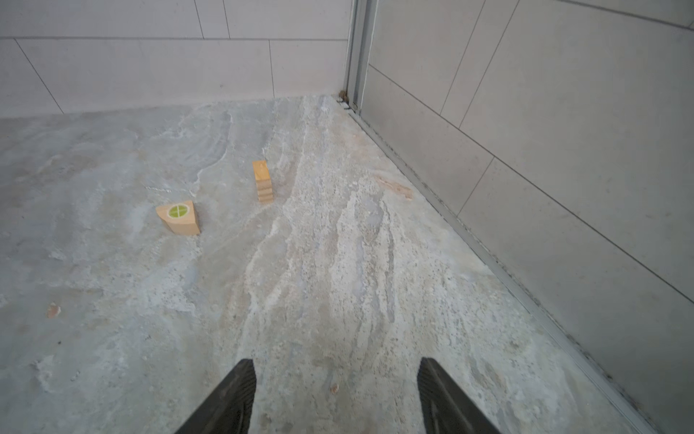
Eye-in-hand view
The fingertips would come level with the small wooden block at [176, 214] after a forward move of 14cm.
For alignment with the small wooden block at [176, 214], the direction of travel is left.
